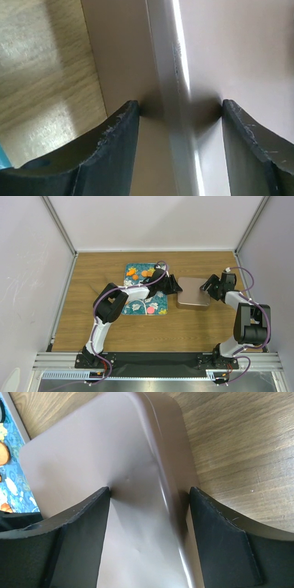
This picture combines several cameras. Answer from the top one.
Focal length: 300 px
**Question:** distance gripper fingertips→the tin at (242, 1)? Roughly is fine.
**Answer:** 6 centimeters

